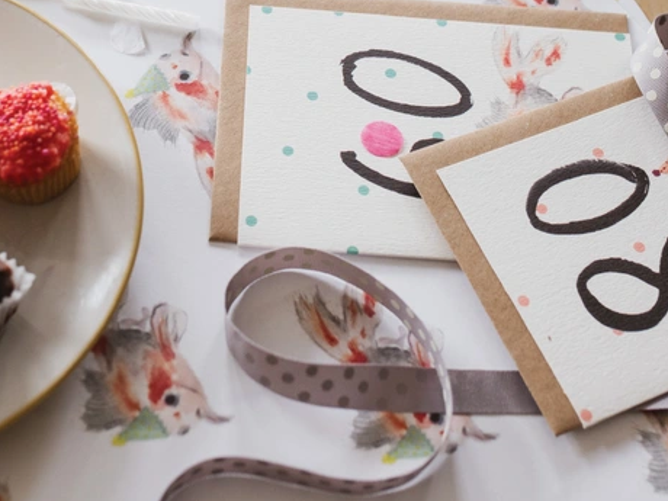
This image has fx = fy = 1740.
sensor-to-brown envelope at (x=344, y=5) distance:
68.5 cm
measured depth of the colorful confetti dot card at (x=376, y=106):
66.0 cm
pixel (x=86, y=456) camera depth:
59.0 cm
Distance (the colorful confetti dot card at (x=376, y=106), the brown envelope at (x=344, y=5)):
4.8 cm
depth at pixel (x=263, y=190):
64.1 cm
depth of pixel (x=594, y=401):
60.4 cm
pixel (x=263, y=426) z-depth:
59.9 cm
